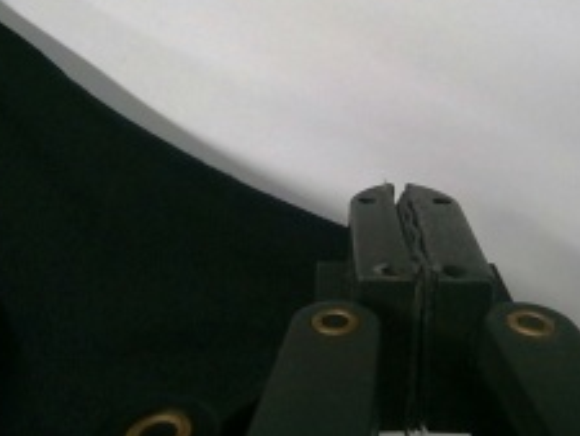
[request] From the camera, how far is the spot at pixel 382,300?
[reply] I'd say 8.1 cm.
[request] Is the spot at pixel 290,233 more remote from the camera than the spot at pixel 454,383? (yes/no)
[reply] Yes
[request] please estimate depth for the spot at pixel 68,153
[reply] About 21.6 cm from the camera.
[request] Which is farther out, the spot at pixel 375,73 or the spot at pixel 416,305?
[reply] The spot at pixel 375,73, I'd say.
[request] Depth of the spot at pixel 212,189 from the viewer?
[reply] The spot at pixel 212,189 sits about 19.1 cm away.
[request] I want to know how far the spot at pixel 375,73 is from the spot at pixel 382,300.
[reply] That's roughly 12.7 cm.
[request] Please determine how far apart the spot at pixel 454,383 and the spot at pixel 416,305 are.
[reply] It's about 1.3 cm.
